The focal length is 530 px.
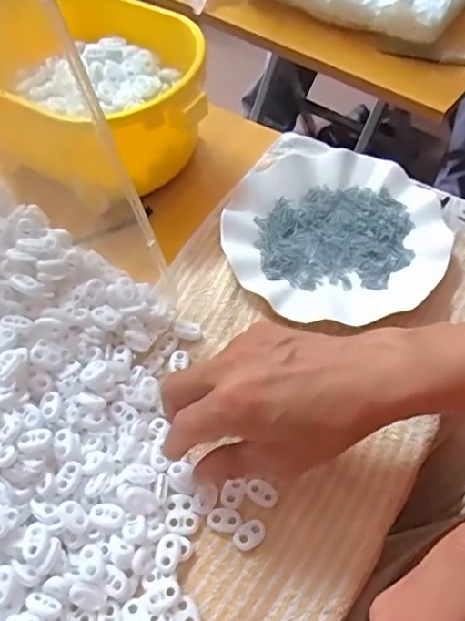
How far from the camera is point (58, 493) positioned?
0.325 m

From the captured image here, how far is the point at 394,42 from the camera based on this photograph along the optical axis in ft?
2.138

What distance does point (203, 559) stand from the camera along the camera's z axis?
1.072ft

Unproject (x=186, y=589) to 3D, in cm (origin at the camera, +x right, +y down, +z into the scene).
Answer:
(-2.9, 17.4, 31.5)

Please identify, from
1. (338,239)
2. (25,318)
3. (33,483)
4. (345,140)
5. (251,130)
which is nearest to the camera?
(33,483)

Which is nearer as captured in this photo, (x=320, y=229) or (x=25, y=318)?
(x=25, y=318)

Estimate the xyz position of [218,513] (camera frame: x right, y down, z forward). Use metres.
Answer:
(-0.009, 0.134, 0.339)

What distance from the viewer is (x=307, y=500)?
1.134 ft

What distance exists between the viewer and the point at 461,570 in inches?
6.72

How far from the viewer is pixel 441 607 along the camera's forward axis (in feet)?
0.554

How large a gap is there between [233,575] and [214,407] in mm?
126

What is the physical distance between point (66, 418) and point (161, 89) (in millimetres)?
321

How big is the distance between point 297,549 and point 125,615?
4.50 inches

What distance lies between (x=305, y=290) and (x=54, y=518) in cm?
25.8

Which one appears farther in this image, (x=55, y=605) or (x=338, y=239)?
(x=338, y=239)

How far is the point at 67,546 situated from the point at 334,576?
6.66 inches

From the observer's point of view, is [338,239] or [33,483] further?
[338,239]

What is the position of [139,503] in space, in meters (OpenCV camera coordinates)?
(-0.060, 0.125, 0.329)

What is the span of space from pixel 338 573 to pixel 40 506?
0.633 feet

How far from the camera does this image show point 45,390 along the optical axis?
1.172ft

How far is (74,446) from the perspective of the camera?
1.117 feet

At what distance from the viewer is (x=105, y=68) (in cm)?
51.1

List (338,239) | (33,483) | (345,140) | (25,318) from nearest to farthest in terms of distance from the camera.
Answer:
(33,483)
(25,318)
(338,239)
(345,140)
